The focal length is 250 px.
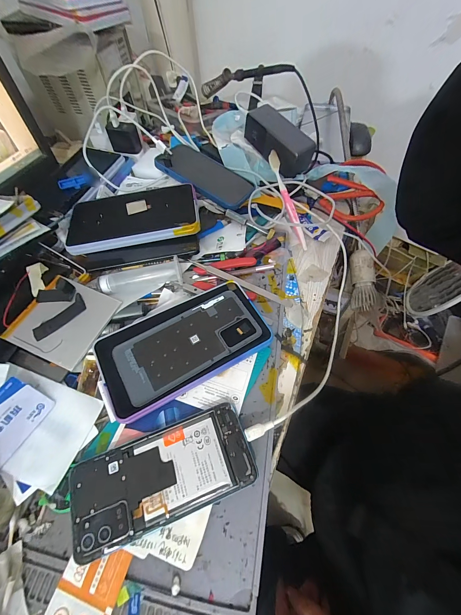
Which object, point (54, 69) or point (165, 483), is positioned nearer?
point (165, 483)

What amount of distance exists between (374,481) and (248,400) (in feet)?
0.62

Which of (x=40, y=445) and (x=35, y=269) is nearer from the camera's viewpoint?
(x=40, y=445)

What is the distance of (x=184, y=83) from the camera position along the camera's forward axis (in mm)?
592

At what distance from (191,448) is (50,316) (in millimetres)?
226

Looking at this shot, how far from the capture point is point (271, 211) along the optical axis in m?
0.43

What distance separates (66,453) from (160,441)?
0.288ft

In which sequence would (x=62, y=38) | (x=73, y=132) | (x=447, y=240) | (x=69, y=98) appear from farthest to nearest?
(x=73, y=132), (x=69, y=98), (x=62, y=38), (x=447, y=240)

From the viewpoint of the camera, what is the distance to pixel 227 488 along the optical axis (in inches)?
8.80

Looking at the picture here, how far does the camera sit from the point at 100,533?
0.21 m

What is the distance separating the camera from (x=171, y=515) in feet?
0.70

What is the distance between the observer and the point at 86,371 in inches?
11.21

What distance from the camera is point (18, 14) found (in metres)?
0.45

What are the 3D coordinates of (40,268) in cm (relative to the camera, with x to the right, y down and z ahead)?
(-24.8, -5.1, 32.8)

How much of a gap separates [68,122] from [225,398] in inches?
26.36

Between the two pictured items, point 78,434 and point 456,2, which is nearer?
point 78,434

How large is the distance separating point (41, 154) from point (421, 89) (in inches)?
34.69

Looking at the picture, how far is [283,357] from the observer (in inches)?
11.91

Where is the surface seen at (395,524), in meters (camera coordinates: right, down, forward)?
(0.171, 0.225, 0.260)

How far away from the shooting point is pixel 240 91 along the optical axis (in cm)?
56.6

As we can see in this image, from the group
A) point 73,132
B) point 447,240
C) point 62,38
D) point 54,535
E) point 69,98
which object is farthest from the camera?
point 73,132

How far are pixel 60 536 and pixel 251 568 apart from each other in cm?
17.0

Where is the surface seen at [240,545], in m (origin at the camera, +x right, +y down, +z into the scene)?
(0.009, 0.203, 0.214)
